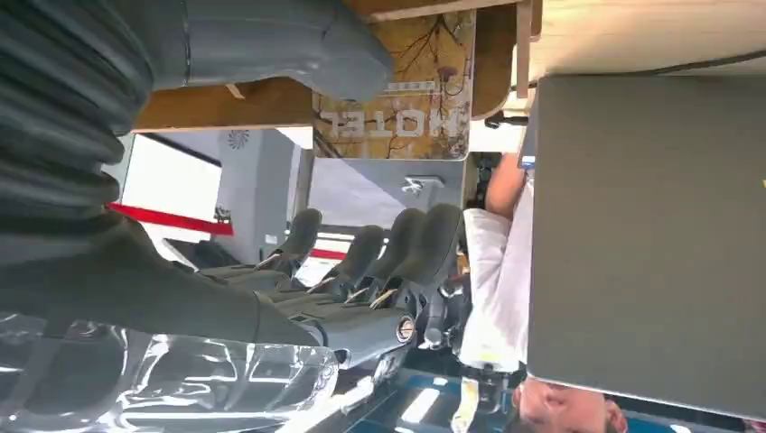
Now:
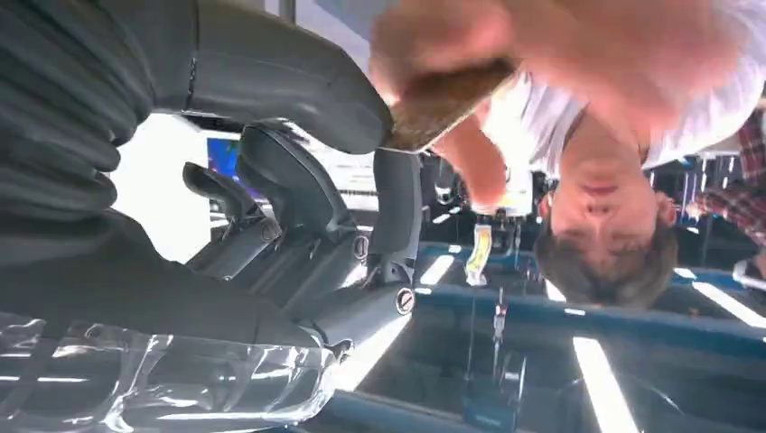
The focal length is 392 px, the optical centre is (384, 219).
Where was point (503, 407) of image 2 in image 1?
out of view
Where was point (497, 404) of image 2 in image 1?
out of view
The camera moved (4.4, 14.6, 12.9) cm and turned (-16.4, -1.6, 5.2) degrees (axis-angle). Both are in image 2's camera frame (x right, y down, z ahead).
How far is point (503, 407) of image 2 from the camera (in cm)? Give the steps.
Match in image 1: out of view, so can't triangulate
Depth ≈ 206.2 cm
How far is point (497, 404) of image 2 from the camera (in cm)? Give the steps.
Match in image 1: out of view, so can't triangulate
Depth ≈ 207.4 cm
